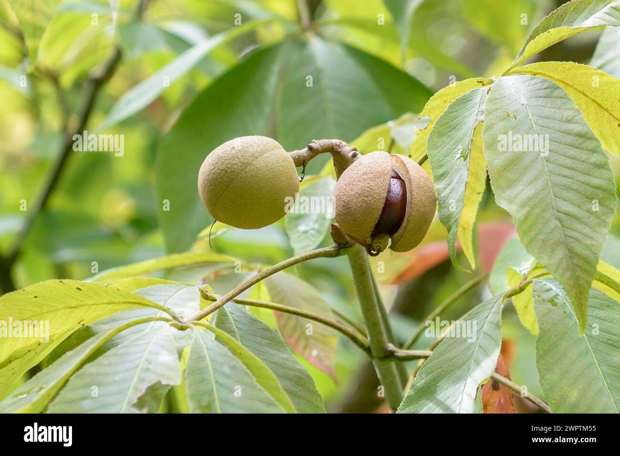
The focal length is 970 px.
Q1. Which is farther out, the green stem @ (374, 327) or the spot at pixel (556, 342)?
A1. The green stem @ (374, 327).

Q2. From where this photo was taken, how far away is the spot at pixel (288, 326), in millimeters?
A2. 491 mm.

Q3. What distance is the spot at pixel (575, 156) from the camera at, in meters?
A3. 0.349 m.

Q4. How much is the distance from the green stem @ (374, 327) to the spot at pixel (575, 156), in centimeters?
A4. 12.5 cm.

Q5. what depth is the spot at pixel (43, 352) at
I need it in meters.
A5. 0.379 m.

